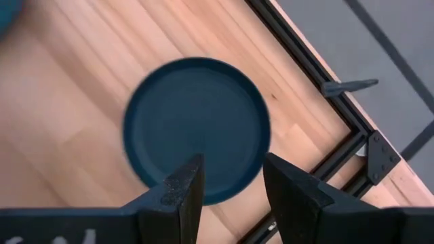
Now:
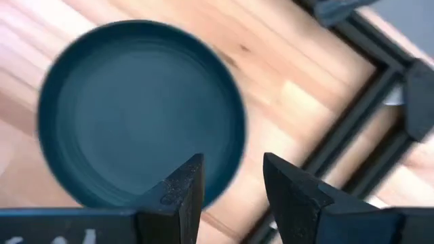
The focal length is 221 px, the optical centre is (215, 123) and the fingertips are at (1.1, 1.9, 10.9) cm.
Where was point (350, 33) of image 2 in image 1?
[339, 105]
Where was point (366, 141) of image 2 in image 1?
[339, 177]
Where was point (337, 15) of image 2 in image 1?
[333, 92]
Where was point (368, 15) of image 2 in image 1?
[350, 98]
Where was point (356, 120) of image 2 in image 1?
[336, 161]
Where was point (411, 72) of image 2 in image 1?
[371, 137]
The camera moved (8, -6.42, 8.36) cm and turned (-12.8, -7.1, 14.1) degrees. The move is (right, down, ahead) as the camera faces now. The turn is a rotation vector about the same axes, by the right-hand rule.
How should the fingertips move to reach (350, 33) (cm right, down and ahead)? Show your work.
In image 1: (339, 105)
Lens distortion: small
Corrected for the turn = (339, 105) rotated by (12.8, 7.1, -14.1) degrees = (371, 11)
Parallax in y = 11 - 33 = -22 px
Pixels from centre = 11 - 123 = -112 px
Depth = (focal length * move down - pixels from centre * move ahead) / parallax = (221 * (-6.42) - (-112) * 8.36) / (-22) = (-1418.82 - (-936.32)) / (-22) = -482.5 / (-22) = 21.9 cm
Right of the camera: about 13.6 cm
Down from the camera: about -9.1 cm
Offset = (right, down, depth) - fingertips = (13.6, -9.1, 21.9) - (1.1, 1.9, 10.9) = (12.5, -11.0, 11.0) cm
Between the fingers? no
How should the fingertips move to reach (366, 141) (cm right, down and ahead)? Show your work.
In image 1: (339, 177)
Lens distortion: small
Corrected for the turn = (339, 177) rotated by (12.8, 7.1, -14.1) degrees = (380, 92)
Parallax in y = 92 - 141 = -49 px
Pixels from centre = 92 - 123 = -31 px
Depth = (focal length * move down - pixels from centre * move ahead) / parallax = (221 * (-6.42) - (-31) * 8.36) / (-49) = (-1418.82 - (-259.16)) / (-49) = -1159.66 / (-49) = 23.7 cm
Right of the camera: about 16.4 cm
Down from the camera: about 1.9 cm
Offset = (right, down, depth) - fingertips = (16.4, 1.9, 23.7) - (1.1, 1.9, 10.9) = (15.3, 0.0, 12.8) cm
Between the fingers? no
